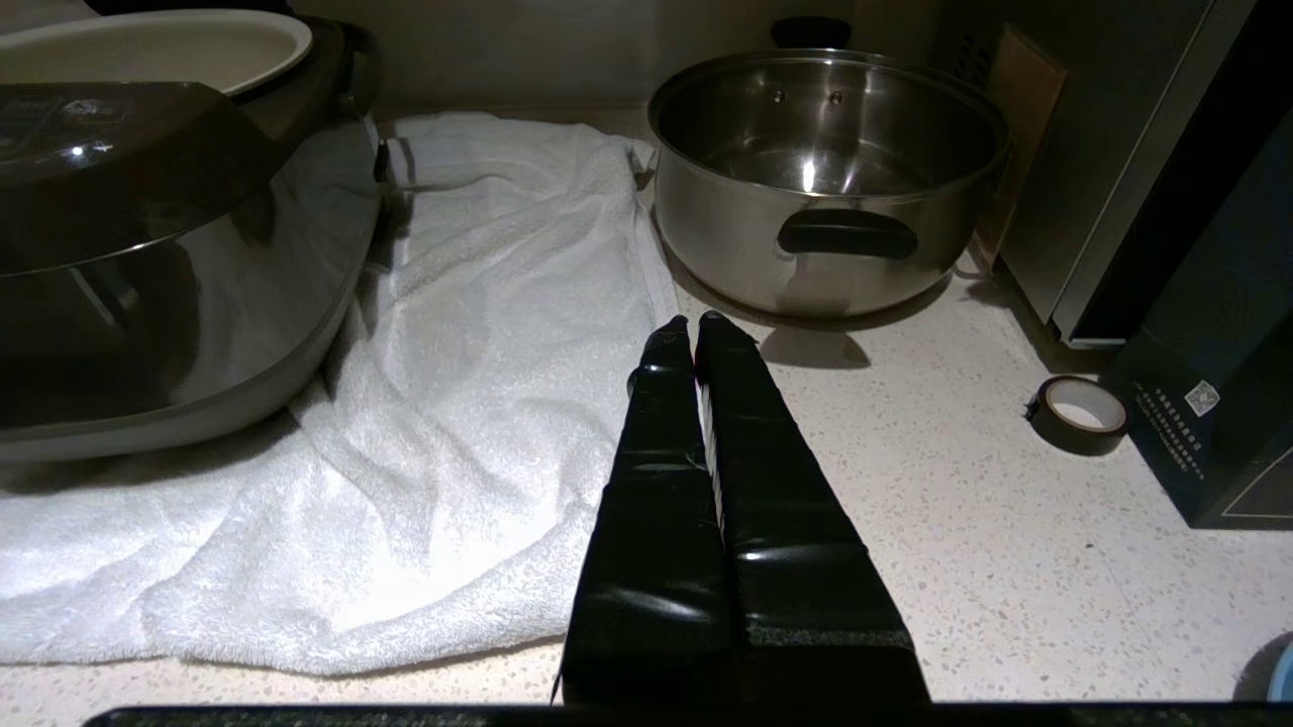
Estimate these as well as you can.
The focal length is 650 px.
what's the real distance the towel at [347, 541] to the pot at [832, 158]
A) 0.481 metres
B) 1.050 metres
A) 0.481 metres
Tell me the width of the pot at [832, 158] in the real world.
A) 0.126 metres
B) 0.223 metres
B) 0.223 metres
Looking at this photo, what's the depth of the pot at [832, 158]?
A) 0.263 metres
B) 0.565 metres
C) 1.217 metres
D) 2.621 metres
B) 0.565 metres
